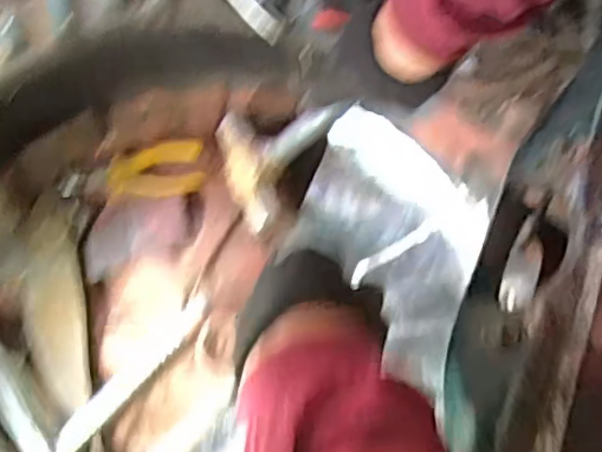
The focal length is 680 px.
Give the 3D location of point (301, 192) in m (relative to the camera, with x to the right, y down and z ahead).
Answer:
(-0.001, -0.040, 0.745)

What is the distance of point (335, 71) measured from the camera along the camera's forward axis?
0.527 m

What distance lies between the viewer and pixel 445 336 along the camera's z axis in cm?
69.2

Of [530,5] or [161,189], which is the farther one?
[161,189]

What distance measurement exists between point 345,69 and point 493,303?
23.1 cm

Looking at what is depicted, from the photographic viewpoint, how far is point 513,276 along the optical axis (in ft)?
1.288

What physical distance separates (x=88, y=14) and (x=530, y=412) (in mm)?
560

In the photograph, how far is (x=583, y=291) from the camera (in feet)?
1.137

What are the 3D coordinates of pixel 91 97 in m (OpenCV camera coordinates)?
(-0.239, -0.146, 0.740)

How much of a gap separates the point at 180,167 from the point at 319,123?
0.198 meters

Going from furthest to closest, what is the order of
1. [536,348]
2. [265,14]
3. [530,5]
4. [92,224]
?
[92,224] → [265,14] → [530,5] → [536,348]

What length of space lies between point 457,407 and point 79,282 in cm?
47.9

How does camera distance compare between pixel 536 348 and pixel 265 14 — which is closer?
pixel 536 348

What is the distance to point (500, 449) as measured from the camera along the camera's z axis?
1.070 feet

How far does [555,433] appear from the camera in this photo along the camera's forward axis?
1.061 ft

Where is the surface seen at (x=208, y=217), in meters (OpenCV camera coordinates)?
(-0.102, -0.012, 0.739)

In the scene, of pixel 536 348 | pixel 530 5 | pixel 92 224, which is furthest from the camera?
pixel 92 224

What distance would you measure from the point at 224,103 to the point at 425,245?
27.9 cm

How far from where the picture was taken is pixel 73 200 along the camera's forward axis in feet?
2.477

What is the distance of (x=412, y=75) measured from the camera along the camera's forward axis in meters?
0.488

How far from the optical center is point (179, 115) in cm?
78.6

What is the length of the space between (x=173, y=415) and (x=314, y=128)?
31.6 centimetres

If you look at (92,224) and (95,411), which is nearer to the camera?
(95,411)
